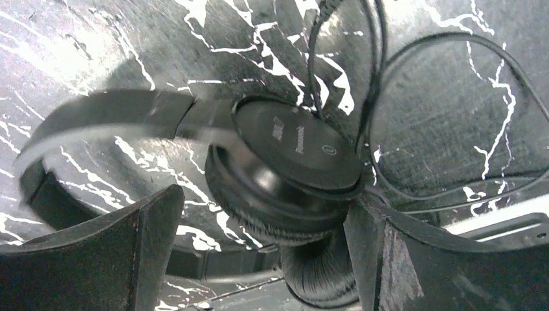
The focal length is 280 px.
Could you estimate how far the spot at pixel [377, 48] is from the camera in cm? Roughly is fine. Reply in plain English. The spot at pixel [377, 48] sits about 13 centimeters away.
Which one is deeper in the image, the spot at pixel [495, 80] or the spot at pixel [492, 205]? Reply in plain English. The spot at pixel [492, 205] lies farther out.
Tell me how far into the scene the spot at pixel [333, 103] sits, measured from the camera. [cm] Roughly is fine. Reply in plain English. Roughly 15 centimeters from the viewpoint.
Which lies at the greater depth: the spot at pixel [350, 218] or the spot at pixel [486, 131]? Reply in plain English. That's the spot at pixel [486, 131].
Taking depth into account, what's the distance between the spot at pixel [495, 80] and the spot at pixel [492, 205] in cm? Roughly is fine. Reply in plain English. My estimate is 10 centimeters.
camera to the spot at pixel [340, 107] distance pls
[cm] Roughly is fine. Reply in plain English. 15 centimeters.
Let me check the distance from the spot at pixel [333, 103] to the spot at pixel [486, 131]. [cm] Roughly is fine. Reply in plain English. About 9 centimeters.
